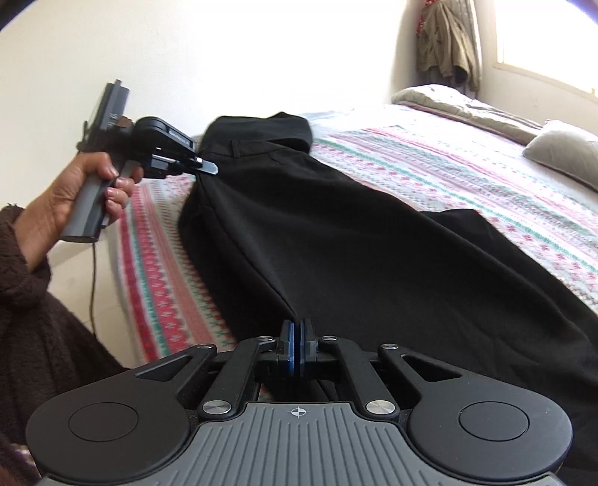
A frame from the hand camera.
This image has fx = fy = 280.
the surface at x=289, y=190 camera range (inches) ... 12.0
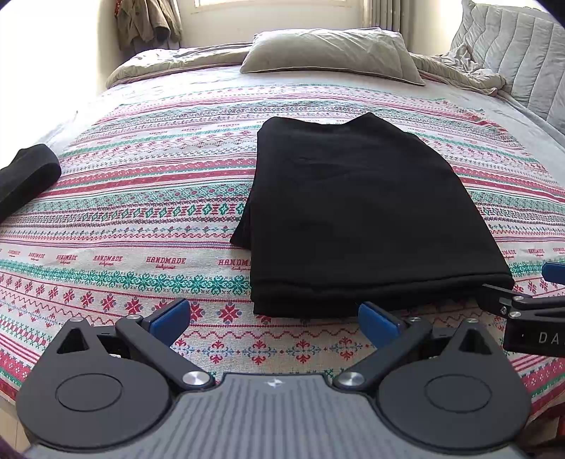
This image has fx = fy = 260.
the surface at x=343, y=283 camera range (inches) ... 7.4
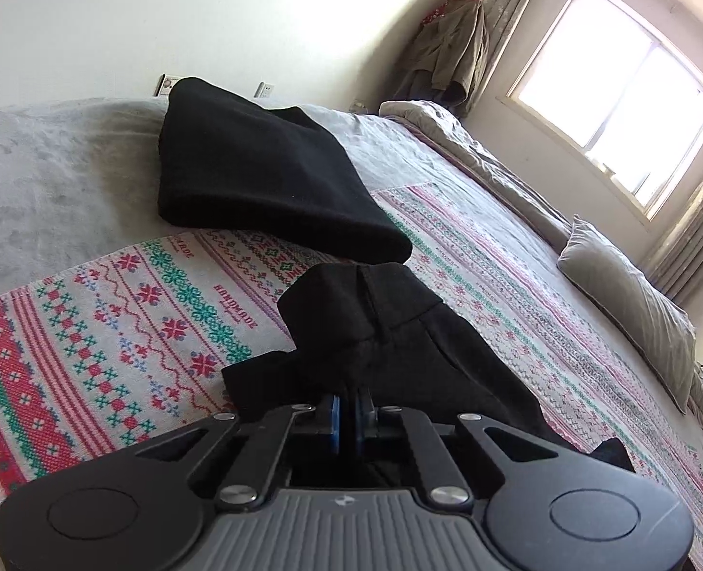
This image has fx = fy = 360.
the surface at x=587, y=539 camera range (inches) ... 1.6
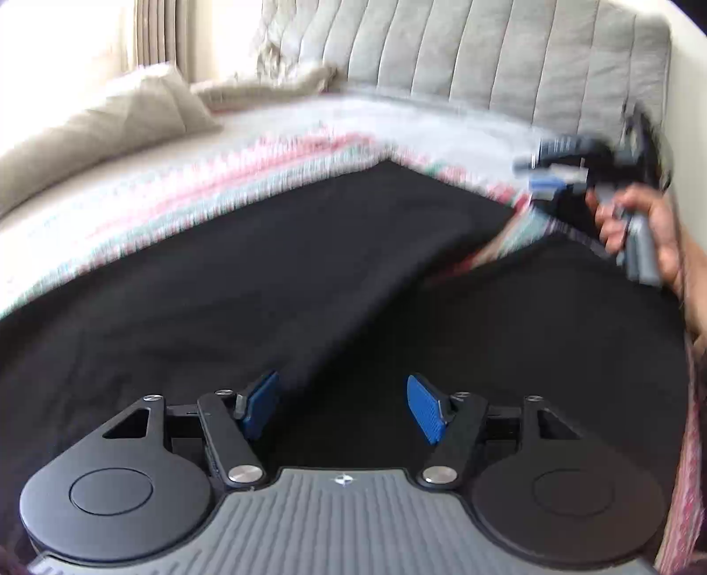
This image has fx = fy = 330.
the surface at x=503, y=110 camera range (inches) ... 29.7
